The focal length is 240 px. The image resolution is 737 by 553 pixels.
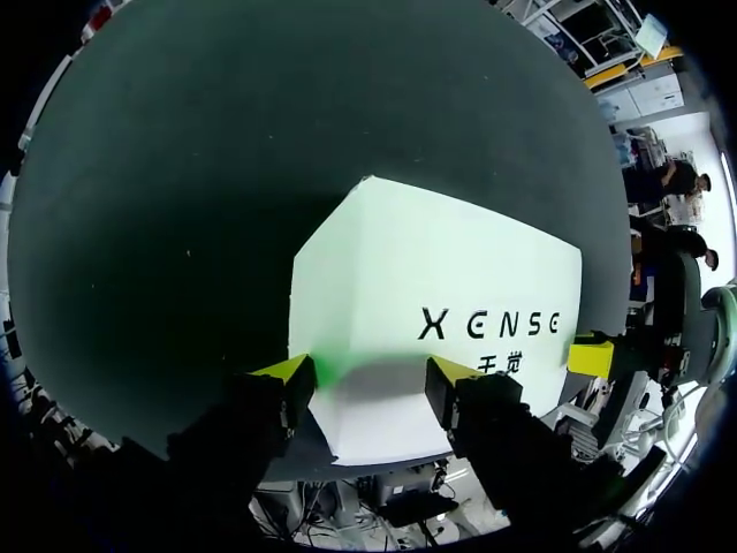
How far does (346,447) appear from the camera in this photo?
0.320 ft

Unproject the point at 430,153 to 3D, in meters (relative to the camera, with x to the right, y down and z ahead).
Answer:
(0.041, -0.081, 0.151)

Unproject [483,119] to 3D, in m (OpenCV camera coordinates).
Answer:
(0.098, -0.132, 0.165)

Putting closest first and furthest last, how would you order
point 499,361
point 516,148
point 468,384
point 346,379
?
point 468,384 → point 346,379 → point 499,361 → point 516,148

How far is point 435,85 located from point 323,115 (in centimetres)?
10.2

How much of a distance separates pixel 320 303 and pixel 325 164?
8.2cm

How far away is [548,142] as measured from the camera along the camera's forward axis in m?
0.194

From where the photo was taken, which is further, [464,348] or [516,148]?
[516,148]

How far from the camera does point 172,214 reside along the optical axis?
0.108 meters

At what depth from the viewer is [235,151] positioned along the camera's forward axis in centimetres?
11.8

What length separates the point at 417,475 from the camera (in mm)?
697

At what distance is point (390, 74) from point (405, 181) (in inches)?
3.73

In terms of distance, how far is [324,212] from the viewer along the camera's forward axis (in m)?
0.134

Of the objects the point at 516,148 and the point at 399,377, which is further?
the point at 516,148

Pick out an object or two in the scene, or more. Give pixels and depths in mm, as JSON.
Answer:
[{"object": "box", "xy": [462, 265], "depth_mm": 109}]

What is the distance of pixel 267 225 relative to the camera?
12.6cm

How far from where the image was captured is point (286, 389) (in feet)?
0.240

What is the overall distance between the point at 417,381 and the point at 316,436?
8.9cm
